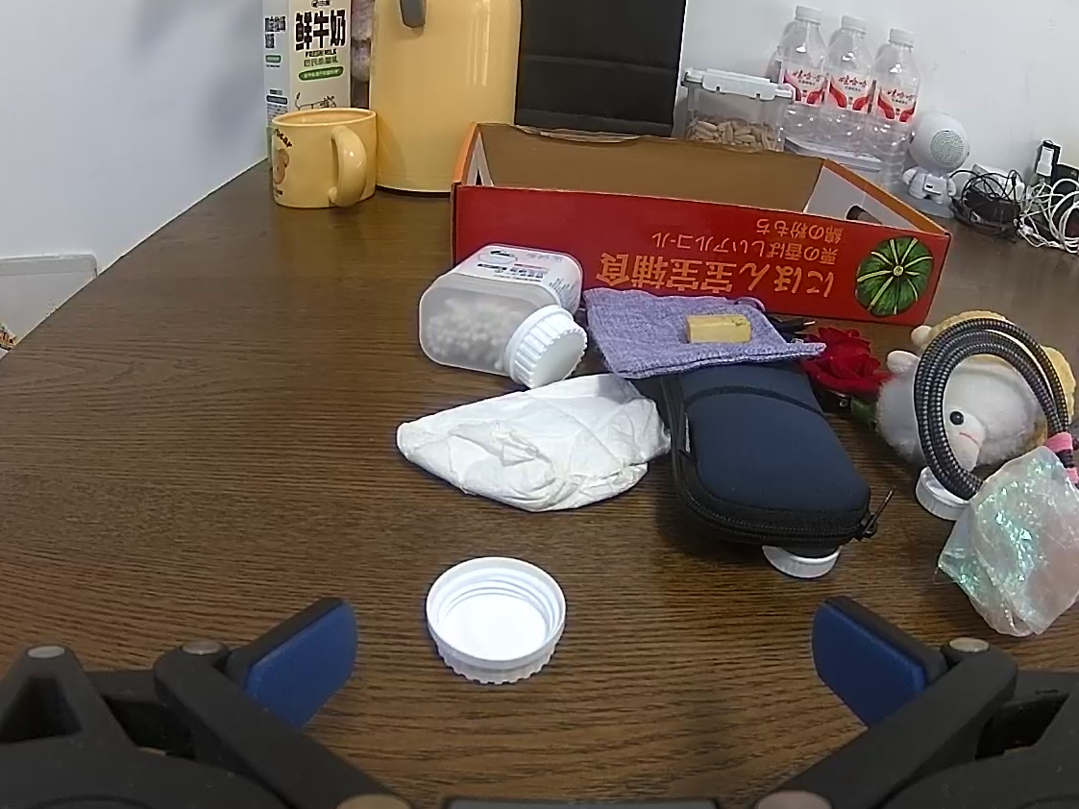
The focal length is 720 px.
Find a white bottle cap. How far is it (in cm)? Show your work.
Pixel: (497, 610)
Opposite edges: (428, 620), (564, 620)
Size in the image = 564 − 428 = 136 px
Physical size ≈ 4.1 cm
Depth = focal length × physical size ÷ size in the image = 720 × 4.1 ÷ 136 = 21.7 cm
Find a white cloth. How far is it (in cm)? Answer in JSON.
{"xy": [577, 441], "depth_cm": 29.0}
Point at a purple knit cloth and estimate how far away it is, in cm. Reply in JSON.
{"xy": [636, 329], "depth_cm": 37.6}
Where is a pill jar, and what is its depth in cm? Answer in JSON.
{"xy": [502, 311], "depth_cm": 33.0}
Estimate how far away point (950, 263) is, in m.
0.635
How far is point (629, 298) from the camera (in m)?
0.420
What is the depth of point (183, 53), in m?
0.748
